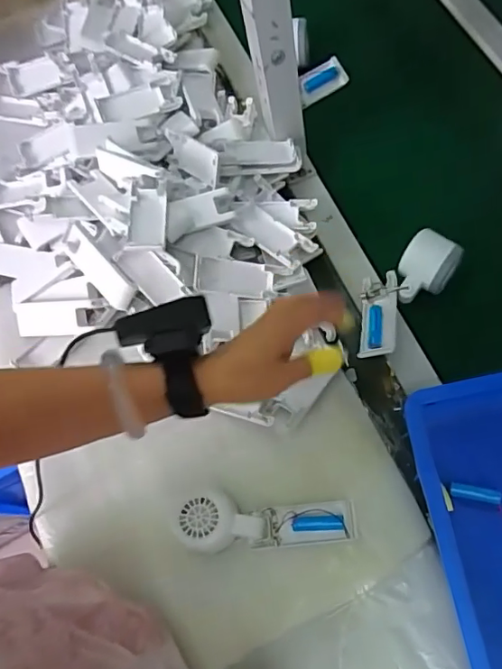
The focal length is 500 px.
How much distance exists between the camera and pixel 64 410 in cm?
38.1

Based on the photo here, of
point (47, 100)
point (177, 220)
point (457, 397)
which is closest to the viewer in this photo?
point (457, 397)

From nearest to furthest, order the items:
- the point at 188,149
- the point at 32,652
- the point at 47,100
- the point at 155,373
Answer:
the point at 32,652, the point at 155,373, the point at 188,149, the point at 47,100

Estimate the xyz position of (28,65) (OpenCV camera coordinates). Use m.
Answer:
(-0.294, -0.359, 0.785)

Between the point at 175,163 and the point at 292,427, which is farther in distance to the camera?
the point at 175,163

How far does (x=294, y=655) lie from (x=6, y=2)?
40.70 inches

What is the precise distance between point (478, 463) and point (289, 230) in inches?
12.81

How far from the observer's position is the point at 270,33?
53.9 cm

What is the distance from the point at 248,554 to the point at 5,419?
0.24 m

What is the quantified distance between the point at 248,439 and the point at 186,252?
220mm

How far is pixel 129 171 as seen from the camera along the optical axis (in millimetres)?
601

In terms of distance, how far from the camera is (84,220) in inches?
24.29

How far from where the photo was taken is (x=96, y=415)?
0.39 metres

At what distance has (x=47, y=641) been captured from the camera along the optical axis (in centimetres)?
27.3

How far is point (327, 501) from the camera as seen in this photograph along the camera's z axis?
46.8 cm

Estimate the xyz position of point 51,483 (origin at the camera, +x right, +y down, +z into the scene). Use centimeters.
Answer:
(-20.2, 16.1, 53.7)

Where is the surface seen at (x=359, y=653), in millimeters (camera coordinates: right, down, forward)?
(101, 295, 419)

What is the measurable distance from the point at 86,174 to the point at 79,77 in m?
0.16

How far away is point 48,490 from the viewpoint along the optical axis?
1.752ft

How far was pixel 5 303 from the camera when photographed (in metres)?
0.67

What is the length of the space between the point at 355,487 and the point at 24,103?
701 mm

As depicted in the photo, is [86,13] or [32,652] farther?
[86,13]

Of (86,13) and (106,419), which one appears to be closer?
(106,419)
